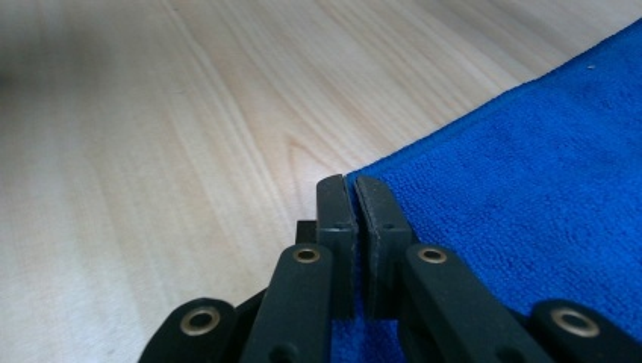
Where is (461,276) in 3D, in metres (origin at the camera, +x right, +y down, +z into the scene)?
(0.027, 0.018, 0.063)

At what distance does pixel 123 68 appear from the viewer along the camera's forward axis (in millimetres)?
165

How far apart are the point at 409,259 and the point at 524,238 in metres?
0.05

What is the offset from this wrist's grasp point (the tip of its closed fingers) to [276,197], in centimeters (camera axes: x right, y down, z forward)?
(-2.6, 0.0, 1.3)

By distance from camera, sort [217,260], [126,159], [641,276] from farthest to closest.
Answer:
1. [126,159]
2. [217,260]
3. [641,276]

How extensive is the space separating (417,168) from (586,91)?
9.3 cm

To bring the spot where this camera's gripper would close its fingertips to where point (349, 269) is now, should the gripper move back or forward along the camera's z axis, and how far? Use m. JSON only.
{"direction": "back", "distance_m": 0.035}

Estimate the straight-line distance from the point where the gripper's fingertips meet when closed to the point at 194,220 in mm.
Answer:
58

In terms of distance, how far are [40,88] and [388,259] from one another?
18.8 centimetres

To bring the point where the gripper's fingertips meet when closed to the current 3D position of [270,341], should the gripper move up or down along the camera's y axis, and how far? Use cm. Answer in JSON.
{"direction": "down", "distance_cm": 1.7}

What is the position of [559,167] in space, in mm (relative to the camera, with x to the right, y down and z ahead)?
(76, -4, 103)

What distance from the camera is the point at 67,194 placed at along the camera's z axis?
13.2 centimetres

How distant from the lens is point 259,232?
119mm

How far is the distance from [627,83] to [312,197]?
0.14m

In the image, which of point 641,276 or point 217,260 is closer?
point 641,276

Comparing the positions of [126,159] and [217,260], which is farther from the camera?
[126,159]

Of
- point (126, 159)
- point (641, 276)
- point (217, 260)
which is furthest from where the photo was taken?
point (126, 159)

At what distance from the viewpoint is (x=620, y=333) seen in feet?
0.17

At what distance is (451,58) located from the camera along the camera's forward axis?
0.508 feet

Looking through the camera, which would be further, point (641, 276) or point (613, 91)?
point (613, 91)

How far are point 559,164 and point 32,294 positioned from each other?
0.18 metres

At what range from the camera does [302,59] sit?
160mm

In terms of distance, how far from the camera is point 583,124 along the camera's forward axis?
11.5cm

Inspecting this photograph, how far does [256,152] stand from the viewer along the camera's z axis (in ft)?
0.45

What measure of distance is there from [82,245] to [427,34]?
0.18 m

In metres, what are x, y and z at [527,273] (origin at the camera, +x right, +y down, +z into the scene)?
(0.056, 0.025, 0.088)

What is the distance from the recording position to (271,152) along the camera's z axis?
13.6cm
